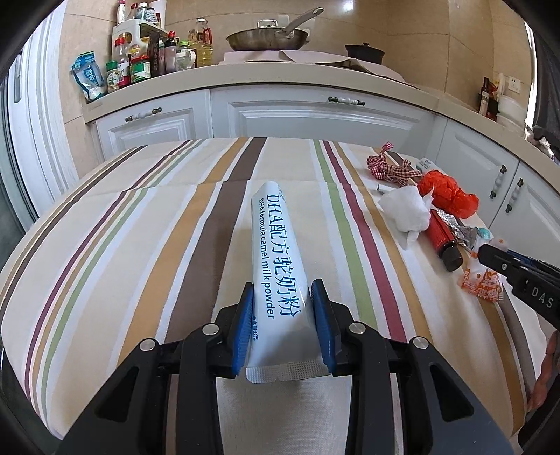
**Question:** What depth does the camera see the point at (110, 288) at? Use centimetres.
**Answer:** 13.2 cm

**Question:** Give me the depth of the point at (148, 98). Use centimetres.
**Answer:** 41.3 cm

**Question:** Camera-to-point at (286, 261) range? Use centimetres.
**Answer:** 11.9 cm

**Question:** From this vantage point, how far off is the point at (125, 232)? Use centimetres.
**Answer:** 18.4 cm

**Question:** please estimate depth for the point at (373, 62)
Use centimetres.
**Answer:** 63.4 cm

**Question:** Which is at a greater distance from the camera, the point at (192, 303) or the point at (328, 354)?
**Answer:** the point at (192, 303)

